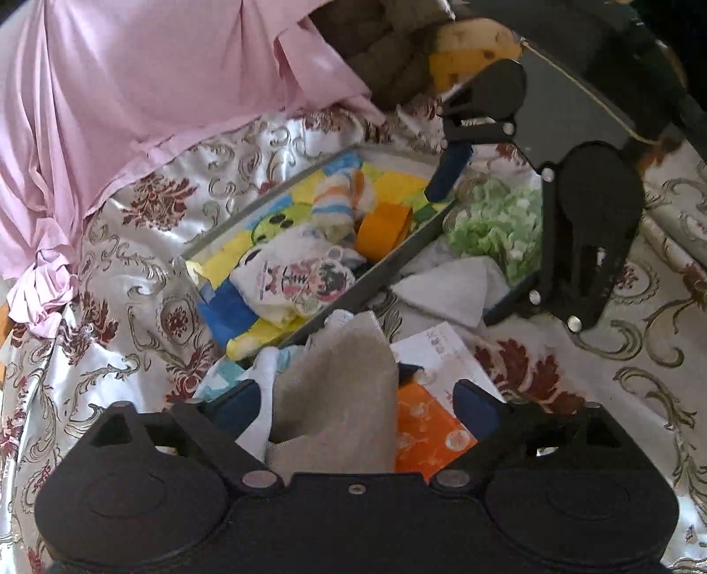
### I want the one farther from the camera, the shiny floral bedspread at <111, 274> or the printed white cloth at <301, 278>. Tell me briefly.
Looks like the shiny floral bedspread.

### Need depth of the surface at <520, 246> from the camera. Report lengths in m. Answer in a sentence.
The depth is 0.243 metres.

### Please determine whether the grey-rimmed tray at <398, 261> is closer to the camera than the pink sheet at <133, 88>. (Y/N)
Y

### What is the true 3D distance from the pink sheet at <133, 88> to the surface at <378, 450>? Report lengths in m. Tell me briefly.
About 1.014 metres.

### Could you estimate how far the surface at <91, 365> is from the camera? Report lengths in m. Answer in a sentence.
Its depth is about 0.291 metres.

